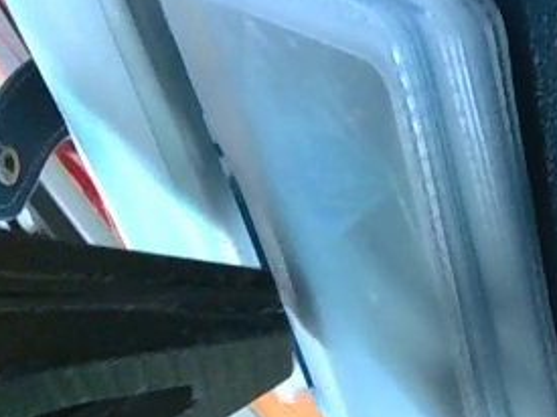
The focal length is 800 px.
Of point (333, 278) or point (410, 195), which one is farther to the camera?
point (333, 278)

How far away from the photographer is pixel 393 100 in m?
0.064

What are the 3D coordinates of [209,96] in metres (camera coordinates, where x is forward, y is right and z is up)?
(0.106, -0.009, 0.014)

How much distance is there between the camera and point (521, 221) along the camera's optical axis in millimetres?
64

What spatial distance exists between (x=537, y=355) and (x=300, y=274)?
0.152 ft

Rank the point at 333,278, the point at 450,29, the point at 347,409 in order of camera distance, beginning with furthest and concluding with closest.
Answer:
the point at 347,409 > the point at 333,278 > the point at 450,29

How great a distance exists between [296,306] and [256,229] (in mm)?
13

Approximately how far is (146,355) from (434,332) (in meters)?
0.038

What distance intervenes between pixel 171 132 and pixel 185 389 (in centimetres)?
3.9

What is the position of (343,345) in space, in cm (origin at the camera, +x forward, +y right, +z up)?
(11.2, 0.9, -1.9)

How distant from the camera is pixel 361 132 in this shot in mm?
72

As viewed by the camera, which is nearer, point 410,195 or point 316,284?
point 410,195

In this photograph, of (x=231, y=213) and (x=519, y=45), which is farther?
(x=231, y=213)

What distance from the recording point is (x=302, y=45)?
0.075 metres

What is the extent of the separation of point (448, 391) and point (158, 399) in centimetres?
4.6

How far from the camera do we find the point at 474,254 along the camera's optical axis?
0.223 feet

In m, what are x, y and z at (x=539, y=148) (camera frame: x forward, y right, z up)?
(0.061, 0.021, 0.005)

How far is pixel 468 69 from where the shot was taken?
58 millimetres

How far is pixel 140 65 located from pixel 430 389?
0.207ft

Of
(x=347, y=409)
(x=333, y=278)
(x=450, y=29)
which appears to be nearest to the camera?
(x=450, y=29)

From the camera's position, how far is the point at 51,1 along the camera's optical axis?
13.7 centimetres

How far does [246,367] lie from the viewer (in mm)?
113

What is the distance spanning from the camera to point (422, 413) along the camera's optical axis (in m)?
0.097
